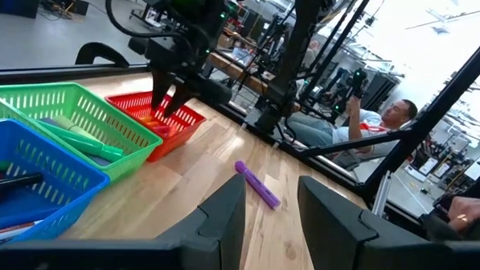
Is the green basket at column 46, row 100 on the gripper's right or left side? Left
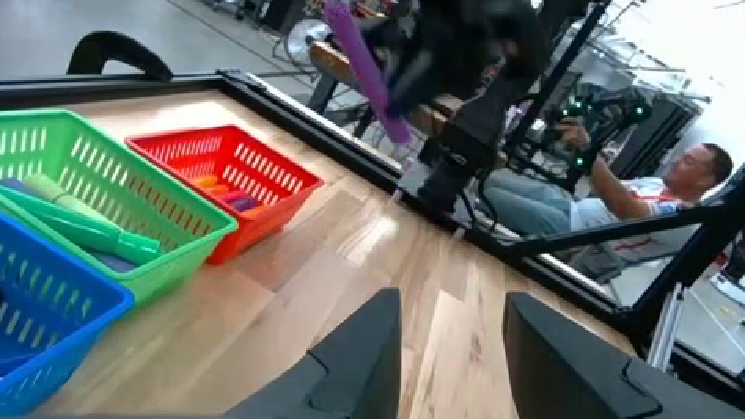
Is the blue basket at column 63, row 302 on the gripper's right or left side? Left
